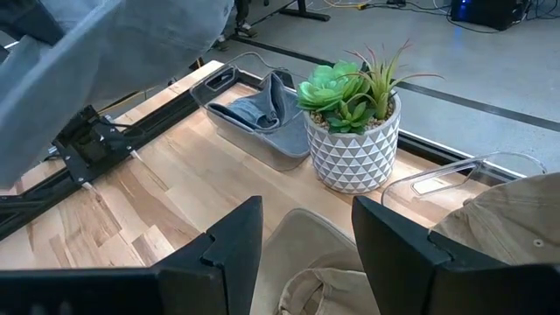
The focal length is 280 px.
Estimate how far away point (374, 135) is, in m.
0.347
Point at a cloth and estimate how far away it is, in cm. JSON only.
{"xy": [504, 224], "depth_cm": 30.5}
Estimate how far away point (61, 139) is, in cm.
54.6
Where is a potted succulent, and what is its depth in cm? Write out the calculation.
Pixel: (348, 99)
Opposite edges: (305, 81), (397, 129)
Size in the image = sqrt((397 - 305)^2 + (129 - 81)^2) = 104 px
Physical size: about 13.9 cm
Depth = focal length * physical size / size in the image = 280 * 13.9 / 104 = 37.4 cm
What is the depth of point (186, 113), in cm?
69.3
